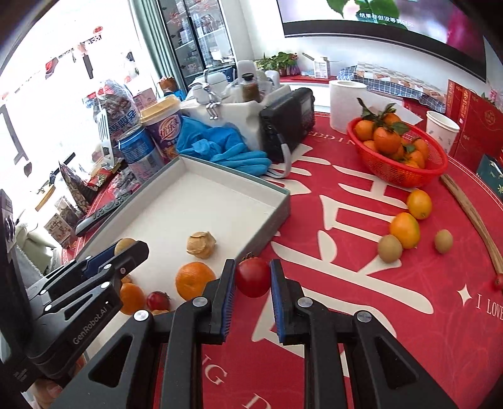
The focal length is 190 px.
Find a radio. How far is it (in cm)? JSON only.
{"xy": [289, 123], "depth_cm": 26.0}
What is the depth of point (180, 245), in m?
0.215
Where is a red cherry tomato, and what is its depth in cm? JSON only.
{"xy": [252, 277], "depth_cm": 10.7}
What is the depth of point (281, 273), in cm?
10.1
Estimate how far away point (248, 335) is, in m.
0.141
